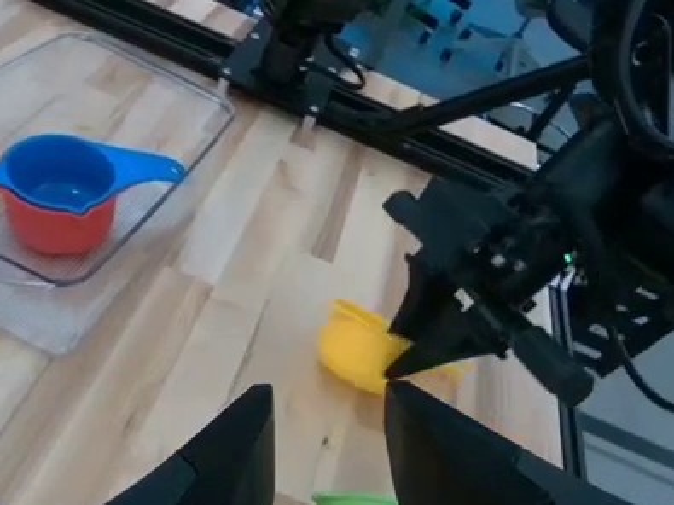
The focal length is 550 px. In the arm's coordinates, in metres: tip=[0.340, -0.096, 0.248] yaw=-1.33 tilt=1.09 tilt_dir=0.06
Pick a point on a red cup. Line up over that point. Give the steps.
Red cup: at (50, 224)
Where the gripper would land: below the picture
Offset right in the picture ≈ -0.115 m
Offset up in the picture ≈ 0.257 m
Picture right, in the arm's axes = (cos(yaw), sin(yaw)) = (cos(-1.33), sin(-1.33)) = (0.238, -0.971)
Picture up, in the arm's axes = (-sin(yaw), cos(yaw)) = (0.971, 0.238)
Move = offset right × picture right + offset up × picture up = -0.115 × (0.238, -0.971) + 0.257 × (0.971, 0.238) = (0.222, 0.173) m
Goal = tip + move = (0.340, -0.096) + (0.222, 0.173) = (0.562, 0.077) m
Distance to move = √(0.222² + 0.173²) = 0.281 m
Lined up to begin with (within 0.02 m)? 0.281 ≥ 0.02, so no
